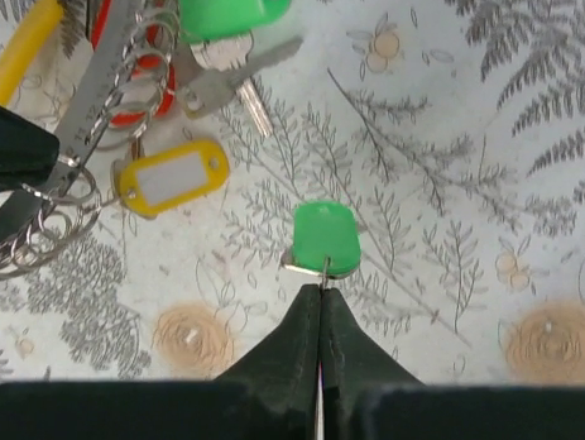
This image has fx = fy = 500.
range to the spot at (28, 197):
6.1 in.
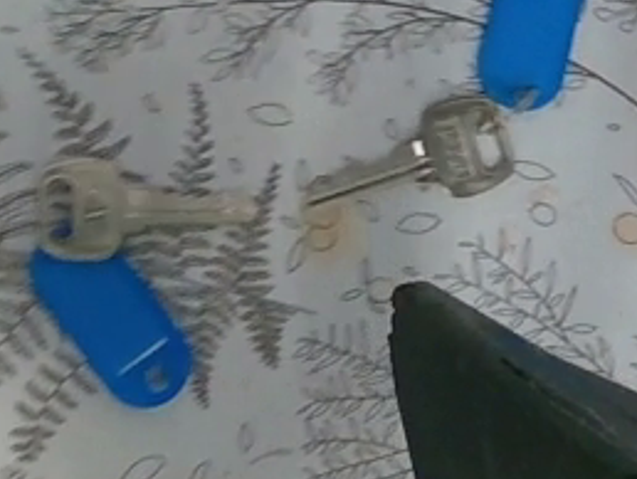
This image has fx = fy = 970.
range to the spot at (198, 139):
9.3 in.
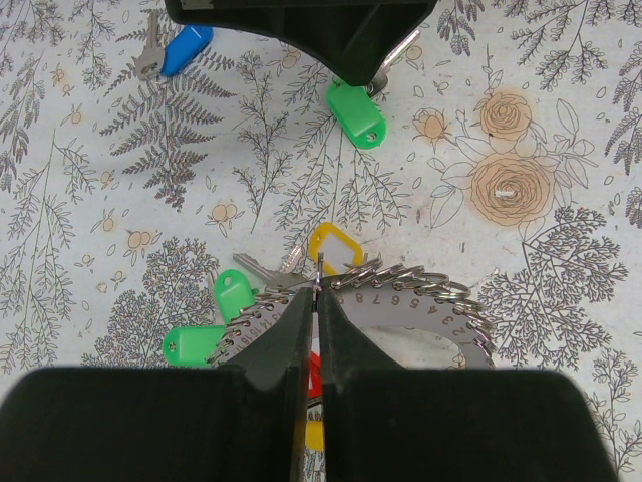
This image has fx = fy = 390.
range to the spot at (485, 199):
8.1 in.
